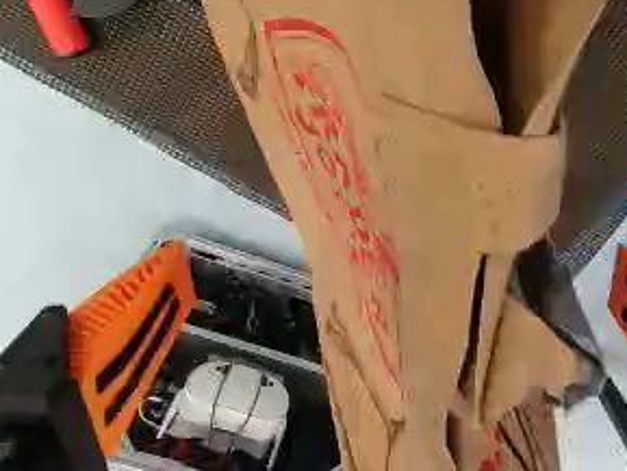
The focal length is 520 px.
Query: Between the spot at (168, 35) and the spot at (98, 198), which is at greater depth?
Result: the spot at (98, 198)
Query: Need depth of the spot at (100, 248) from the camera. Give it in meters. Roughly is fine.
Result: 1.3 m
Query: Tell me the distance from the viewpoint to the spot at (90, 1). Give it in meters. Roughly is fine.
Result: 0.4 m
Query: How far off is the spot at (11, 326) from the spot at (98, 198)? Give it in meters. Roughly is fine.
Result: 0.4 m
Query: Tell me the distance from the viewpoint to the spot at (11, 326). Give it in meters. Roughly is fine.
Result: 1.5 m
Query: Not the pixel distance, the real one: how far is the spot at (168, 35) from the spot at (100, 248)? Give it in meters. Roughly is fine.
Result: 1.0 m
